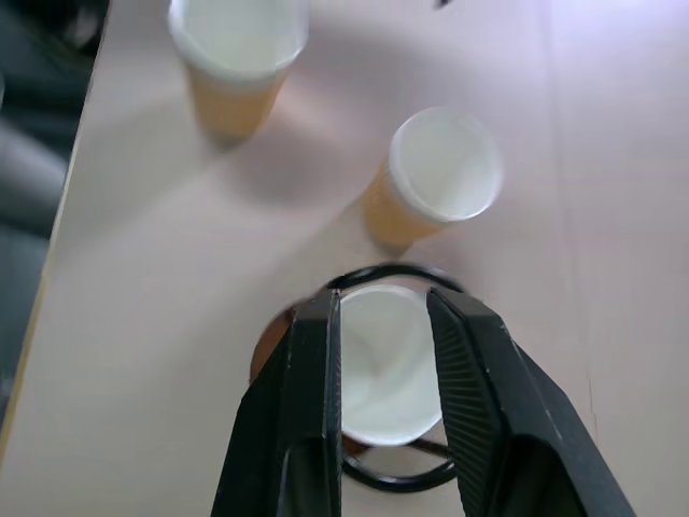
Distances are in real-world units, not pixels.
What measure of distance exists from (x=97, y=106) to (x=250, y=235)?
5.32 inches

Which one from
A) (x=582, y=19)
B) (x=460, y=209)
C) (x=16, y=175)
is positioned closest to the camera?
(x=460, y=209)

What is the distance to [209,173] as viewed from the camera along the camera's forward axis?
0.297 metres

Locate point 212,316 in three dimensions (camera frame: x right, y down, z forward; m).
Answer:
(-0.083, 0.037, 0.274)

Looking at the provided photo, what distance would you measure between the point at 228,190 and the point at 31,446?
0.619ft

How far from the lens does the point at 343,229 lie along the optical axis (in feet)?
1.042

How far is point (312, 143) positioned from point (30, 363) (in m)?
0.231

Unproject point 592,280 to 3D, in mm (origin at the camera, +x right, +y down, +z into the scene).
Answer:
(226, 19, 380)

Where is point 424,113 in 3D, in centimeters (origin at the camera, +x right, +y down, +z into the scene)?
(5.2, -9.0, 26.4)

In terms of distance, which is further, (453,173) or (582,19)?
(582,19)

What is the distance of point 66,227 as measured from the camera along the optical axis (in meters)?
0.260

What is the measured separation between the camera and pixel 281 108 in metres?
0.325

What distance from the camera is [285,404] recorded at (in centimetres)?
6.3

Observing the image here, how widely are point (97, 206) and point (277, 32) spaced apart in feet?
0.516

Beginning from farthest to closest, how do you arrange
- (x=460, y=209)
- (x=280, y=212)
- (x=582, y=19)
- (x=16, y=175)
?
(x=582, y=19) → (x=16, y=175) → (x=280, y=212) → (x=460, y=209)

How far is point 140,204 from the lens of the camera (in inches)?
10.95

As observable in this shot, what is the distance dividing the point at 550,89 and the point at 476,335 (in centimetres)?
43.7

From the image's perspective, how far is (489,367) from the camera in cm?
6.8

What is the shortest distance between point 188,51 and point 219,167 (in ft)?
0.275

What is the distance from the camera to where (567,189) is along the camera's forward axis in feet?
1.307

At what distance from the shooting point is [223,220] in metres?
0.293

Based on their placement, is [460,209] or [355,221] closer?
[460,209]

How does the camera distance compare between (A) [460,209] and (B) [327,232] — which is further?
(B) [327,232]
